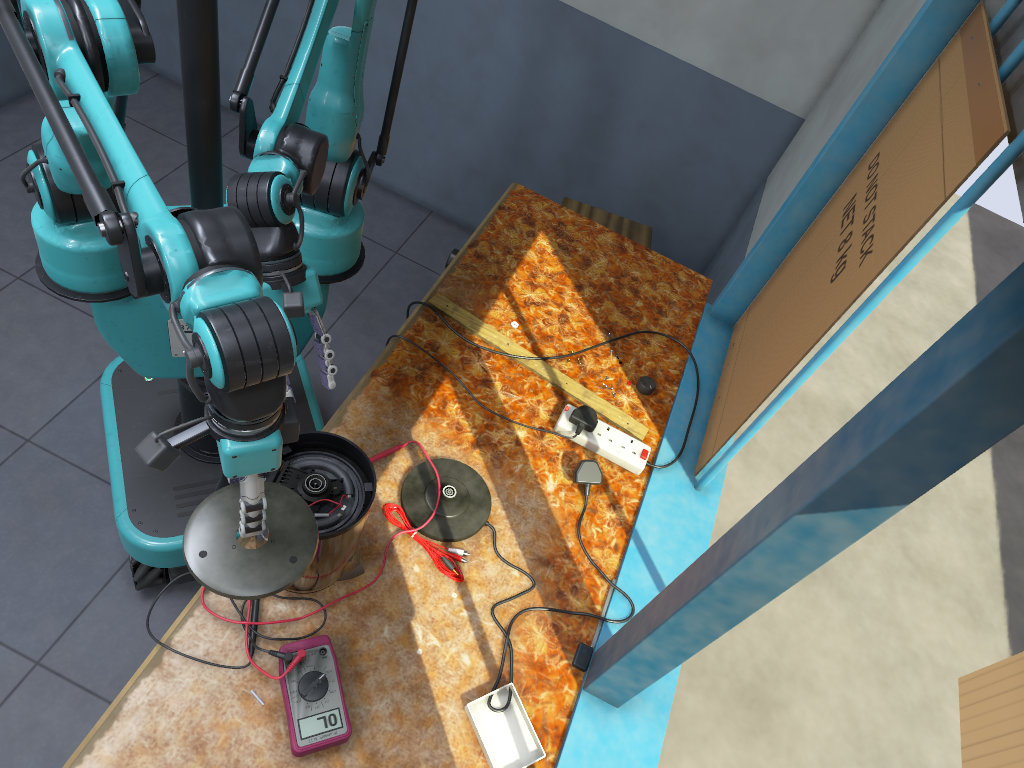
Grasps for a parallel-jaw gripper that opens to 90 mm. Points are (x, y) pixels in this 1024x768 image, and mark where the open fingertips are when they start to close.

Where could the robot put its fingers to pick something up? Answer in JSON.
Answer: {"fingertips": [[276, 705], [347, 684]]}

